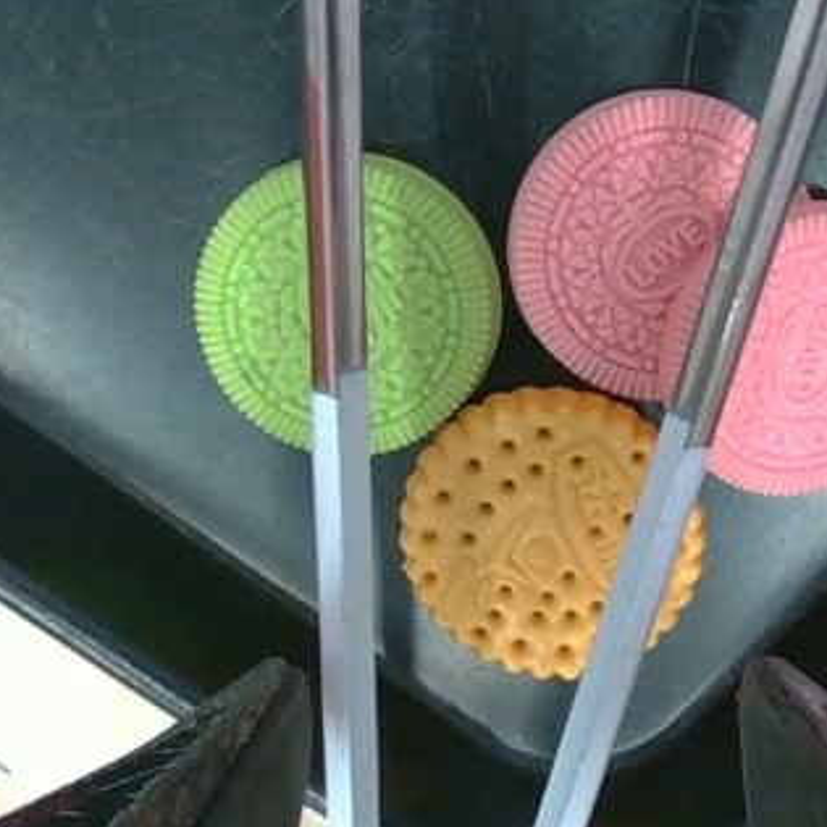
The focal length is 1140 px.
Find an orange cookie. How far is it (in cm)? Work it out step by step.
Position in the image: (526, 479)
Endpoints: (472, 647), (555, 390)
Apparent span = sqrt((555 - 472)**2 + (647 - 390)**2) = 270 px
Actual span ~ 4.5 cm
Depth = focal length * actual span / apparent span = 1140 * 4.5 / 270 = 19.0 cm
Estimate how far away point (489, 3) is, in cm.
15.9
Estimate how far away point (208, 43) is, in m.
0.161
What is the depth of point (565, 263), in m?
0.166
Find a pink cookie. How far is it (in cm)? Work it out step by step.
Position in the image: (626, 190)
Endpoints: (566, 365), (665, 91)
Apparent span = sqrt((665 - 566)**2 + (365 - 91)**2) = 291 px
Actual span ~ 4.1 cm
Depth = focal length * actual span / apparent span = 1140 * 4.1 / 291 = 16.1 cm
